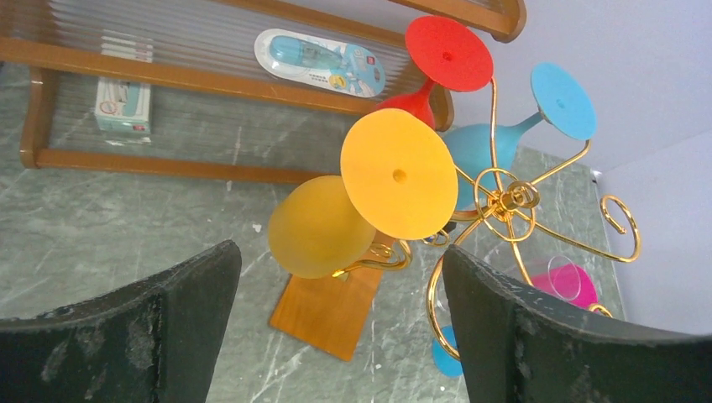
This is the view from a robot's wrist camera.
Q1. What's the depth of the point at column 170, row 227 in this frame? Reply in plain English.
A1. 45.7 cm or so.

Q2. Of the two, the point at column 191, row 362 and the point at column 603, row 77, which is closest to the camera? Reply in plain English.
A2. The point at column 191, row 362, by the look of it.

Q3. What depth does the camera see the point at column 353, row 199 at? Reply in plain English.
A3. It's about 18.5 cm away.

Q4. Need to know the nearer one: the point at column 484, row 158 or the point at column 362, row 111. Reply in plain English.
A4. The point at column 484, row 158 sits closer.

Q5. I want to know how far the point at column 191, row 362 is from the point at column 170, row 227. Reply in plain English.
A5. About 40.0 cm, straight-line.

